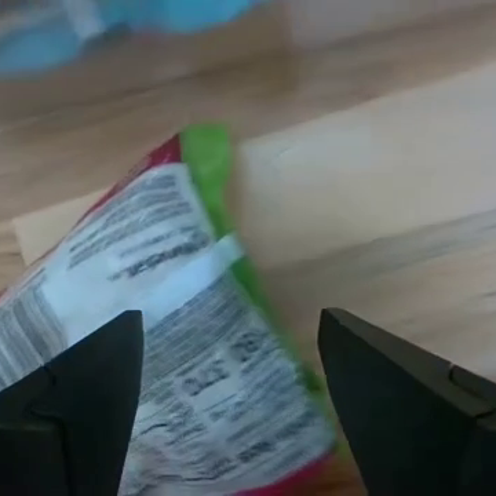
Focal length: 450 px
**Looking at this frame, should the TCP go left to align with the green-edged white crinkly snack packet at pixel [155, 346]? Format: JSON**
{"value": true}

